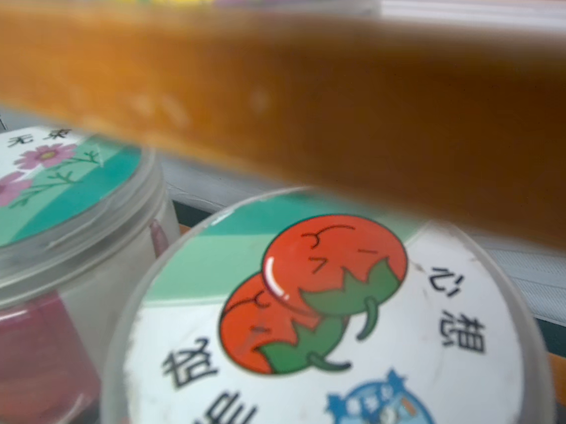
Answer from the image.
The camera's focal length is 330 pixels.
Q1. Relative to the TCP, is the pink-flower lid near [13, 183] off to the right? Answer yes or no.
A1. No

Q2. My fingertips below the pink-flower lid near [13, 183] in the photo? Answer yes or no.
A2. Yes

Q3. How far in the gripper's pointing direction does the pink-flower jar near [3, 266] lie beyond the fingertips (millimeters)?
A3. Roughly 7 mm

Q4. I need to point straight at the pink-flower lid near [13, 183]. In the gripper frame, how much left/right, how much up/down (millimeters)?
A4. 97 mm to the left and 43 mm up

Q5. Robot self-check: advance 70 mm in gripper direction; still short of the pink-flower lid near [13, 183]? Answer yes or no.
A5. No

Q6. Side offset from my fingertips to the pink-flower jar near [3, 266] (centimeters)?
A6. 8 cm to the left

